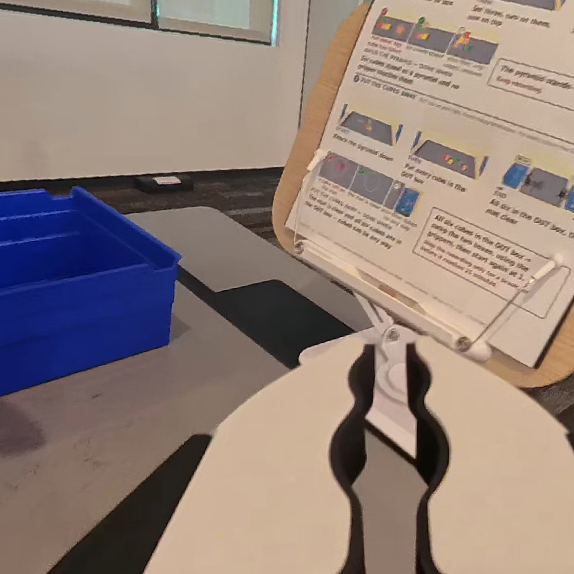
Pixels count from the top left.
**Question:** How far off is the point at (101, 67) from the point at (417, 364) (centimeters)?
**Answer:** 323.7

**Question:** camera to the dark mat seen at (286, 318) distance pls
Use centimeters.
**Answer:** 69.2

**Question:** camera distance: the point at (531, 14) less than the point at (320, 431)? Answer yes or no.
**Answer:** No

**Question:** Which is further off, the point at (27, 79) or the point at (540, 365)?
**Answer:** point at (27, 79)

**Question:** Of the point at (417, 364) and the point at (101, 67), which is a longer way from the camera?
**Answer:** point at (101, 67)

